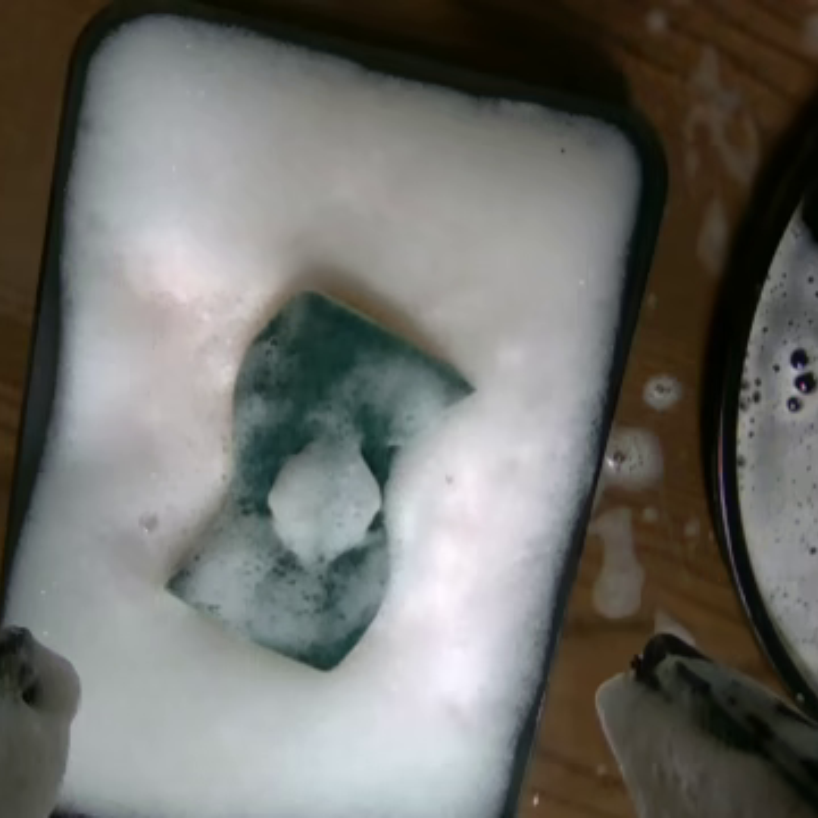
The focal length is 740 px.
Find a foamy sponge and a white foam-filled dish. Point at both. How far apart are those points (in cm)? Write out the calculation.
Foamy sponge: at (344, 389), depth ≈ 24.2 cm
White foam-filled dish: at (282, 171), depth ≈ 23.1 cm
Difference in the image plane ≈ 7.1 cm
Depth difference = 24.2 − 23.1 = 1.1 cm
Straight-line distance = √(difference in the image plane² + depth difference²) = √(7.1² + 1.1²) = 7.2 cm
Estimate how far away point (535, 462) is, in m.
0.247
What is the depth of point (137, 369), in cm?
23.6
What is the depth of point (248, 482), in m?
0.241
